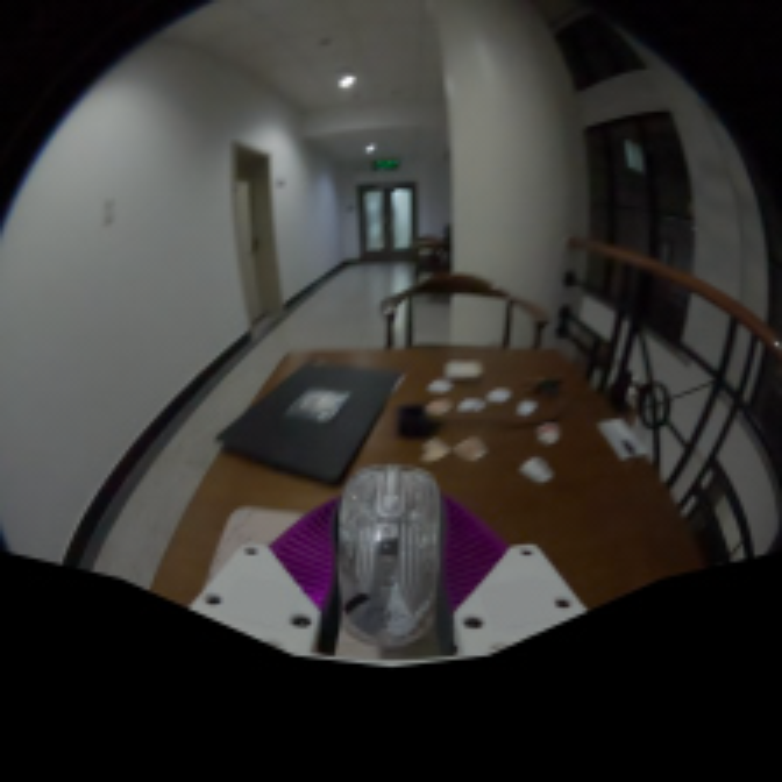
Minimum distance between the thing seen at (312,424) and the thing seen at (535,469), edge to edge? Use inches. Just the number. 9.0
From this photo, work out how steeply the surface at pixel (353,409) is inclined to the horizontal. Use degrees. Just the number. 3
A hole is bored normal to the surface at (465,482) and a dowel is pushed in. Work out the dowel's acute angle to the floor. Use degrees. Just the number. 90
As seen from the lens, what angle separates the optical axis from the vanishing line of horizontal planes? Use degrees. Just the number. 32
